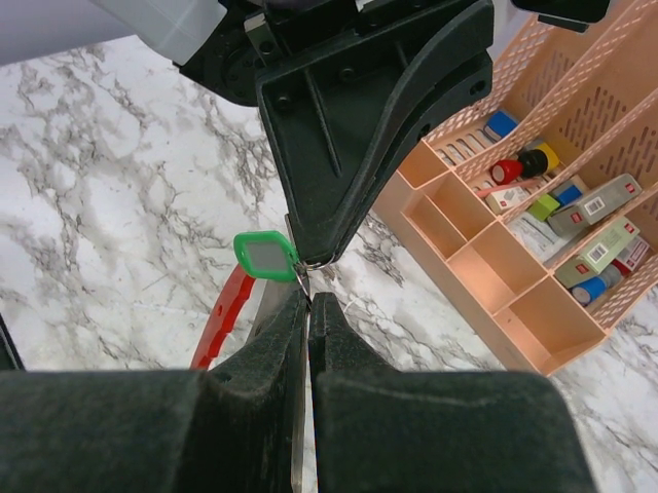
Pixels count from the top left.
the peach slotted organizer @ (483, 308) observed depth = 45.3 centimeters
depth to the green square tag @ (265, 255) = 17.2 centimeters
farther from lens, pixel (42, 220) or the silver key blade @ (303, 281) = pixel (42, 220)
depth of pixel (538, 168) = 59.4 centimeters
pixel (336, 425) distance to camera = 3.2 centimeters
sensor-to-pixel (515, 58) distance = 53.8 centimeters
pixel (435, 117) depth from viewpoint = 18.5 centimeters
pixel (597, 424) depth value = 45.7 centimeters
